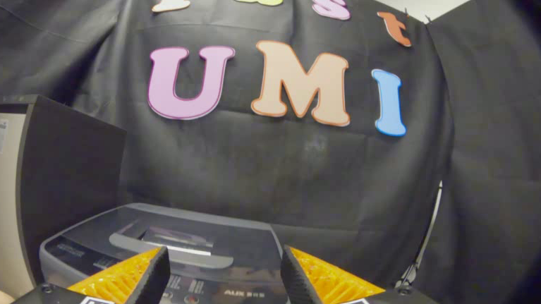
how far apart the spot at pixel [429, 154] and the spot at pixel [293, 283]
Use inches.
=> 36.1 inches
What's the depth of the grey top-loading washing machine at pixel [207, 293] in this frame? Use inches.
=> 8.9 inches
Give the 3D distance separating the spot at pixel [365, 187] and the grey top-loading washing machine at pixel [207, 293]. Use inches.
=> 25.3 inches
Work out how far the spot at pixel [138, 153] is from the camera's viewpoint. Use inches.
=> 26.5 inches
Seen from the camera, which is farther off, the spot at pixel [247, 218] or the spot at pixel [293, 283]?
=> the spot at pixel [247, 218]
